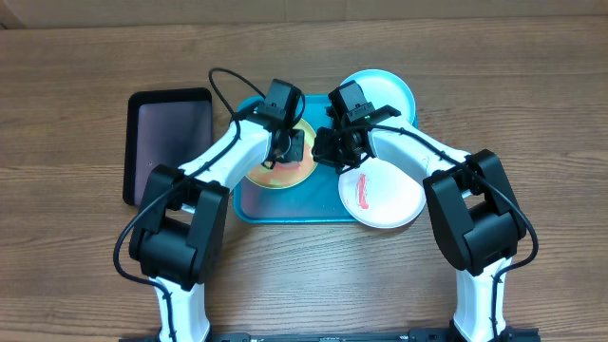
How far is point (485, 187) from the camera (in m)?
0.552
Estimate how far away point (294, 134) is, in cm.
85.2
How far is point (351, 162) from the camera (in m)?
0.871
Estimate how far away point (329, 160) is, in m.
0.849
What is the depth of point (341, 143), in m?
0.815
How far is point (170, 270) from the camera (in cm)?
50.3
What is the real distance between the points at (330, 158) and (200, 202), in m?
0.405
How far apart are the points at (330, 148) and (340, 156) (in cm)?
2.8
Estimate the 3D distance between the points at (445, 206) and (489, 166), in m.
0.073
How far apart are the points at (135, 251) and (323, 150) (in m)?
0.437
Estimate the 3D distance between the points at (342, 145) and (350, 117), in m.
0.077
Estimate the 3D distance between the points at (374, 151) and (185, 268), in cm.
34.4
